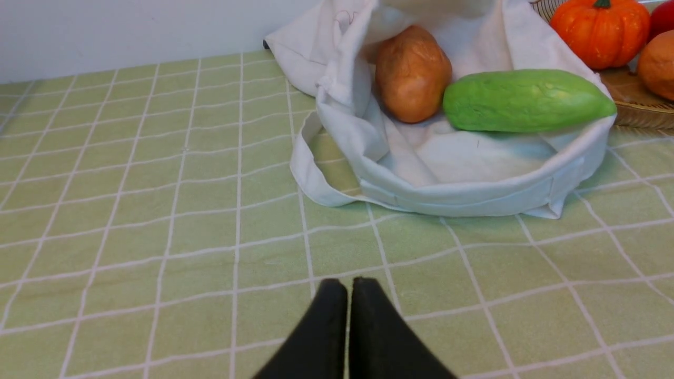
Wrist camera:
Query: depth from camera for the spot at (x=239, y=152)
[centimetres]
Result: 40.7 cm
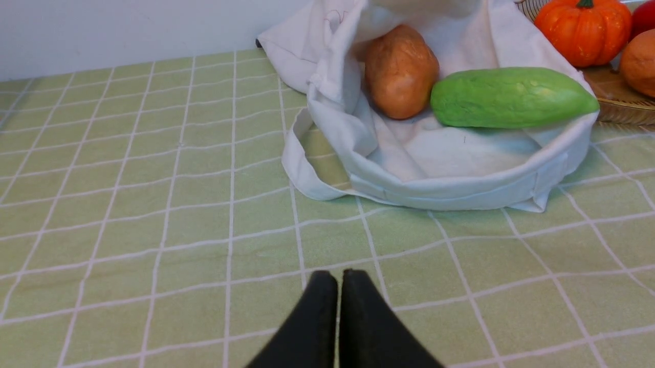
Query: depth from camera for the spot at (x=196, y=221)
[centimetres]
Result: 34.2 cm
